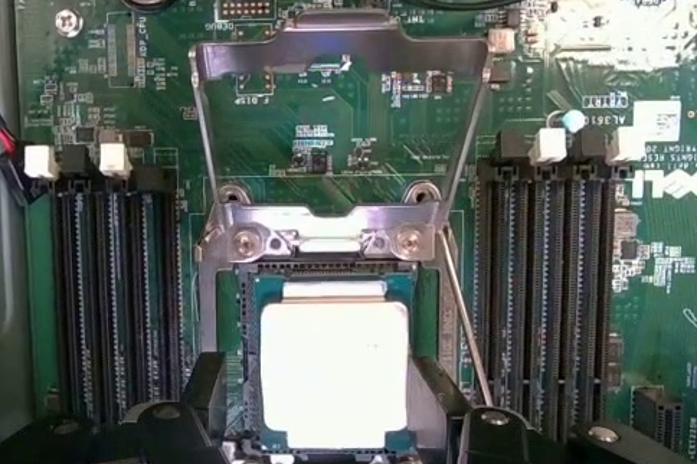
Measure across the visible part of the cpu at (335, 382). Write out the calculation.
Actual span ≈ 4.9 cm
Opposite edges: (335, 281), (335, 448)
Span in pixels = 448 − 281 = 167 px
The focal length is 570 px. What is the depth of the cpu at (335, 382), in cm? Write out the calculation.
Distance from the camera = focal length × actual span / span in pixels = 570 × 4.9 / 167 = 16.7 cm
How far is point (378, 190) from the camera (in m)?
0.17
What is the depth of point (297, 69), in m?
0.16
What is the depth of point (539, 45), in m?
0.16
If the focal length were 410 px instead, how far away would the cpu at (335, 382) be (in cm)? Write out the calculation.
Distance from the camera = focal length × actual span / span in pixels = 410 × 4.9 / 167 = 12.0 cm
